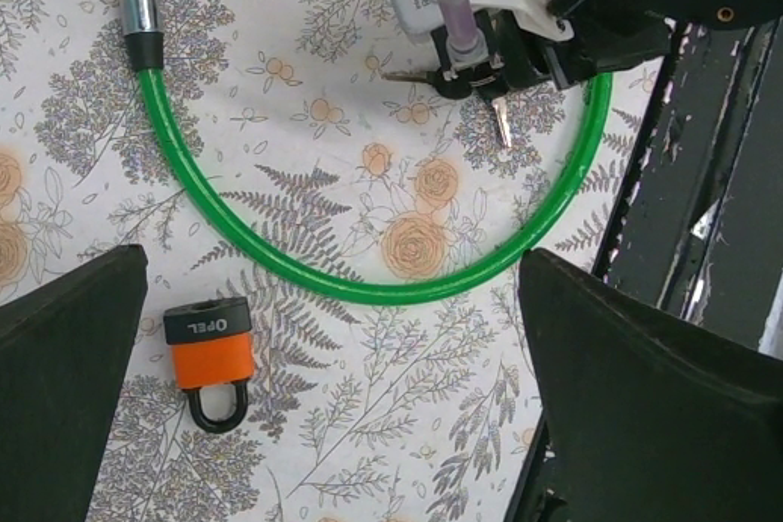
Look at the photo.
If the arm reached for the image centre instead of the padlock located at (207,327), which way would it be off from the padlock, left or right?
right
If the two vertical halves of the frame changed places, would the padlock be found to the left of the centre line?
no
